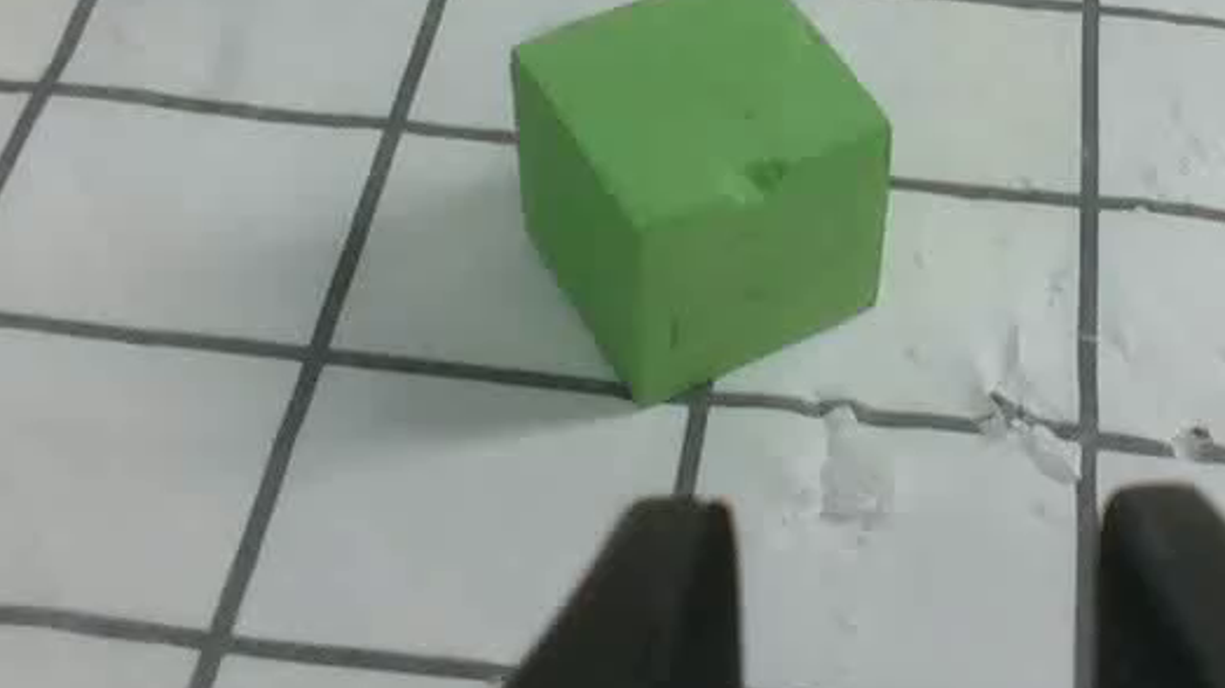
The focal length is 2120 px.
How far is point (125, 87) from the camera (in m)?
0.299
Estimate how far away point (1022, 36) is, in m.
0.320
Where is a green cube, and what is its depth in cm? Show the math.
Position in the image: (694, 113)
Endpoints: (631, 5), (783, 344)
Size in the image = √((783 - 631)² + (344 - 5)²) = 372 px
True size ≈ 4.7 cm
Distance = focal length · true size / size in the image = 2120 · 4.7 / 372 = 26.8 cm
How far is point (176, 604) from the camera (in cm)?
24.2
